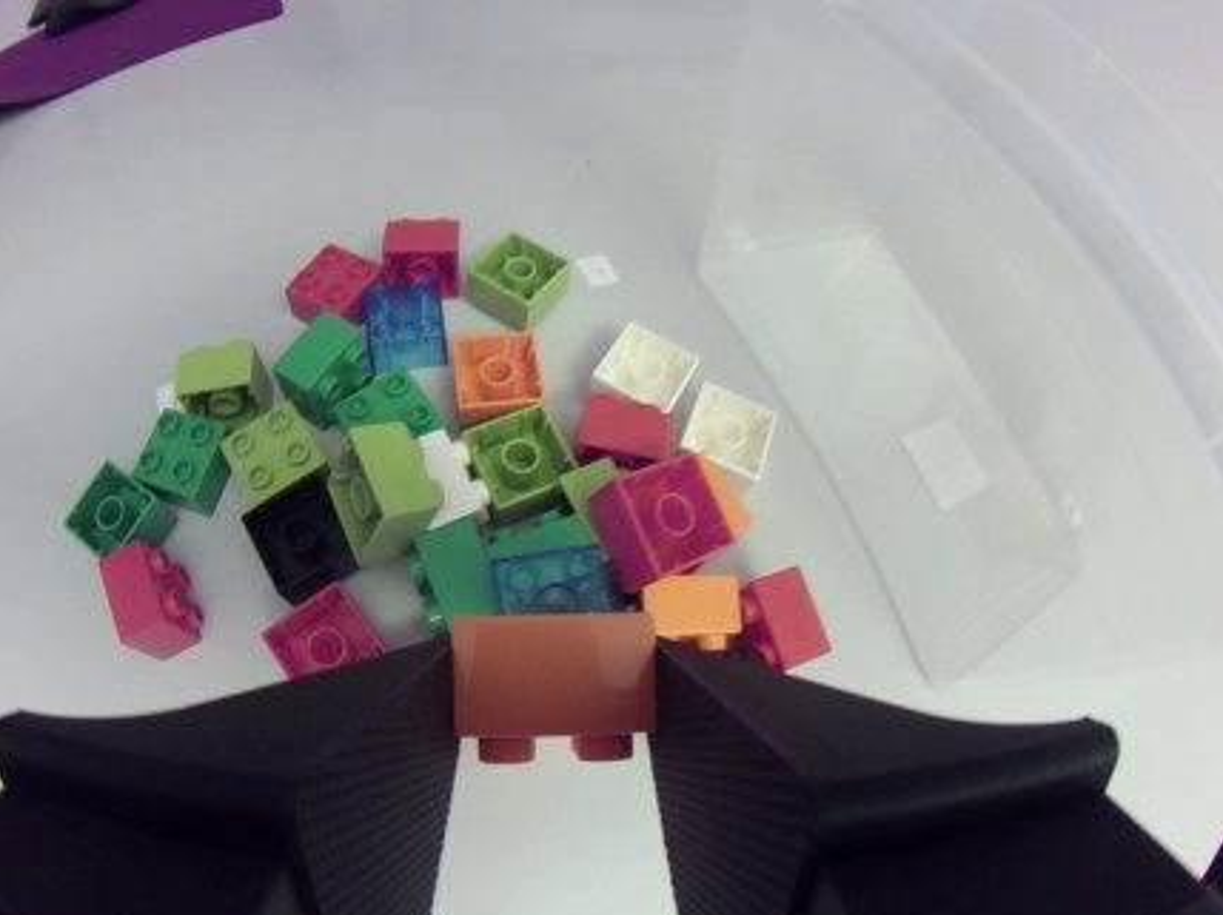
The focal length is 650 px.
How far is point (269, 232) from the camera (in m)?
0.283
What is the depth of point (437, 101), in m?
0.342
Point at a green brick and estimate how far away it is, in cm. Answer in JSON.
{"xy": [517, 280], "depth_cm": 25.6}
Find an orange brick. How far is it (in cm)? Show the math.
Location: (491, 357)
Endpoints: (453, 383), (540, 370)
Apparent size = √((540 − 453)² + (383 − 370)²) = 88 px
Physical size ≈ 3.4 cm
Distance = focal length × physical size / apparent size = 650 × 3.4 / 88 = 25.1 cm
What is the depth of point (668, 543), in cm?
18.8
